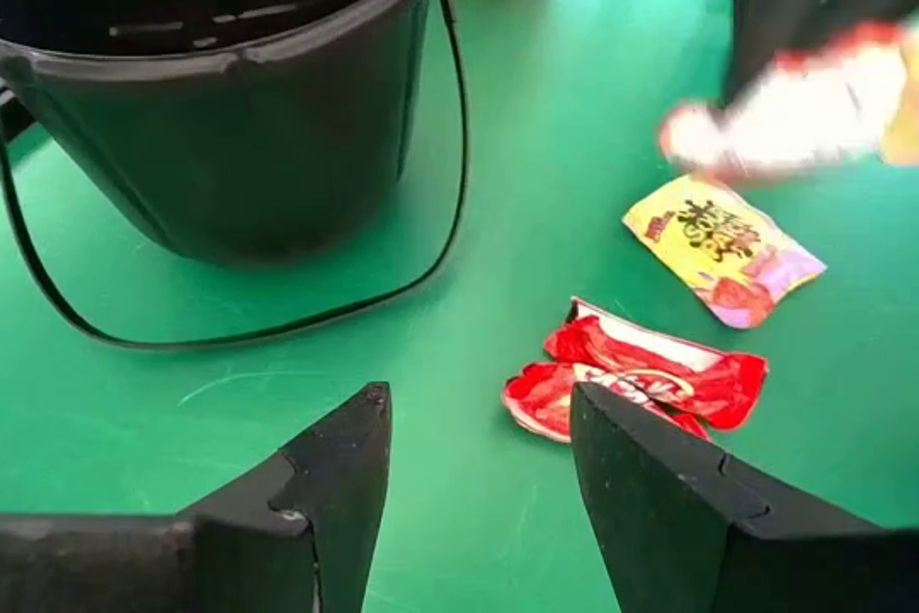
In a list sorted by increasing x-coordinate, would an object exactly at the image centre come after or before the yellow packet at <722, 246>?
A: after
B: before
Answer: B: before
In a right-to-left scan of the image, is the round black plastic bucket at <227, 104> met after or before the midpoint?
A: after
B: before
Answer: A: after
